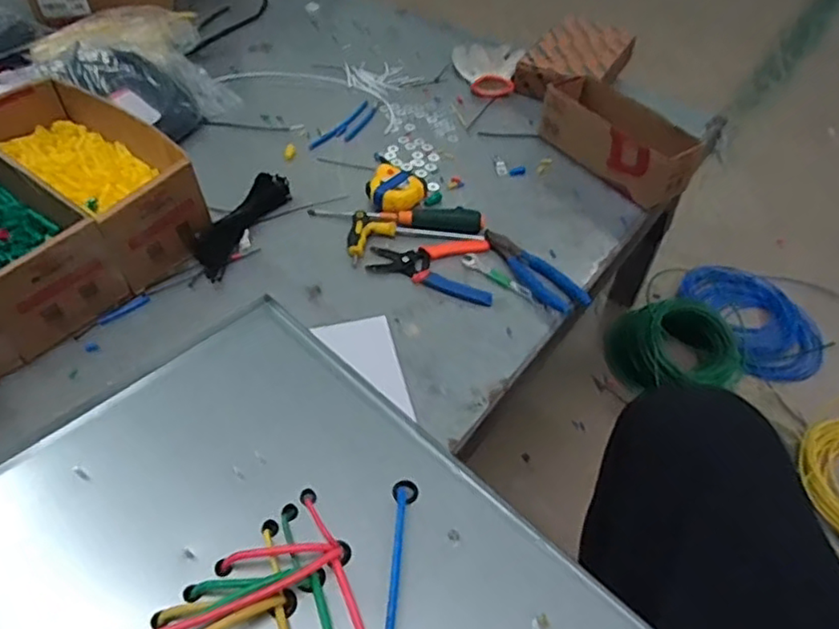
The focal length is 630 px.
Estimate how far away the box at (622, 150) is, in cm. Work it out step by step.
Edge pixels: (545, 95), (688, 183)
Actual span ≈ 24.1 cm
Span in the image = sqrt((688 - 545)^2 + (183 - 95)^2) = 168 px
Distance from the camera = focal length * actual span / span in the image = 630 * 24.1 / 168 = 90.4 cm
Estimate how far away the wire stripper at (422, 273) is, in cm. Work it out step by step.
Edge pixels: (370, 249), (490, 249)
Actual span ≈ 14.6 cm
Span in the image = 490 - 370 = 120 px
Distance from the camera = focal length * actual span / span in the image = 630 * 14.6 / 120 = 76.7 cm
